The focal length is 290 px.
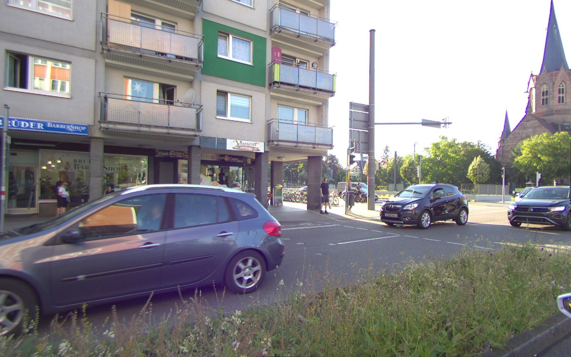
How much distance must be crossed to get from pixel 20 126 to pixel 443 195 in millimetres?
15577

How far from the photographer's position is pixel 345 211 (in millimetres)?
15979

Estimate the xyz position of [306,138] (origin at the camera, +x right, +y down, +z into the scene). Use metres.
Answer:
(1.00, -2.15, 15.55)

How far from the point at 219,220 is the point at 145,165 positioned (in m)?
12.2

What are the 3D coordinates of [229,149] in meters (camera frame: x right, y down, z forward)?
(-3.14, -1.63, 15.79)

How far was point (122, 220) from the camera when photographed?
3.37 meters

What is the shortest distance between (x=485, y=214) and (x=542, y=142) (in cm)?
7401

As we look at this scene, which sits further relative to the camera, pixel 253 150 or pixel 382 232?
pixel 253 150

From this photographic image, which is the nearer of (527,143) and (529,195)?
(529,195)

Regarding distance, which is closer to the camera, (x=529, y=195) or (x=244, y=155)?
(x=529, y=195)

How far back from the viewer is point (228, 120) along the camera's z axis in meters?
14.2

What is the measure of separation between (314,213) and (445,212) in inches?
233

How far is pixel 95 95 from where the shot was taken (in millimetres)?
11356

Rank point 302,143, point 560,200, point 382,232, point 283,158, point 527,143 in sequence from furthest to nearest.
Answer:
point 527,143
point 283,158
point 302,143
point 560,200
point 382,232

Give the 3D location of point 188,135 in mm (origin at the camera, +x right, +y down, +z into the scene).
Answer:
(-4371, -1893, 12835)

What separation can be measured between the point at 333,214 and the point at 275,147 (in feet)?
14.9

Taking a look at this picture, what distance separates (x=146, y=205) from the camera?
3553mm

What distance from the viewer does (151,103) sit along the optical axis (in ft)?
38.1

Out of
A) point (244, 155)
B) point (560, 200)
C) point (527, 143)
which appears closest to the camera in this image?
point (560, 200)

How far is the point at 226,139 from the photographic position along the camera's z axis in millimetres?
14144

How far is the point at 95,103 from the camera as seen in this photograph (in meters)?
11.3

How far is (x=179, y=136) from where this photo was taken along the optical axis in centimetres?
1276

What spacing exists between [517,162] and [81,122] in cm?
9059
